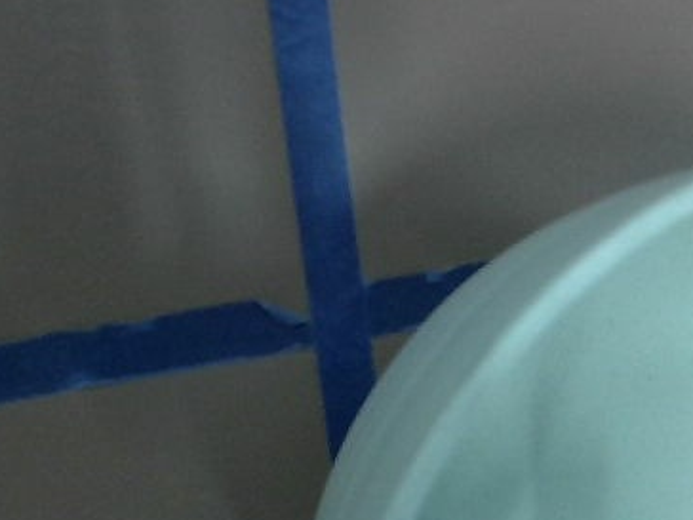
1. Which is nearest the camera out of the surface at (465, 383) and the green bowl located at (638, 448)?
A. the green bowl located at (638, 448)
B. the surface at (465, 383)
B.
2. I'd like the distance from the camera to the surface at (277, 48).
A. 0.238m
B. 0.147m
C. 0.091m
B.
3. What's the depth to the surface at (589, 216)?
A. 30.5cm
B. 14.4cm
B.
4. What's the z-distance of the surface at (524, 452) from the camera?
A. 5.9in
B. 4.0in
A.
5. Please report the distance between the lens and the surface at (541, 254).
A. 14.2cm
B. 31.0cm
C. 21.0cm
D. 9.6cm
A.
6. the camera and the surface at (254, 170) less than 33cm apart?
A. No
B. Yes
B.
